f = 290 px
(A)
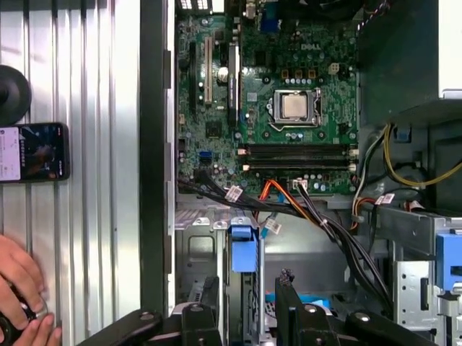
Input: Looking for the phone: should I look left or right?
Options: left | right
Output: left
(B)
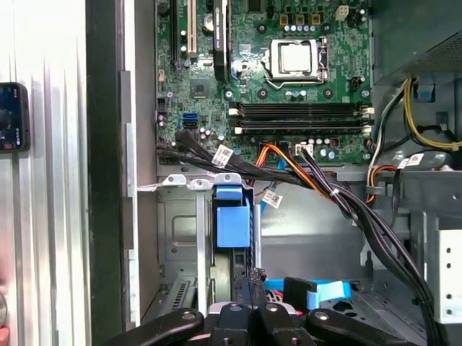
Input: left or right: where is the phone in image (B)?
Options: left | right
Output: left
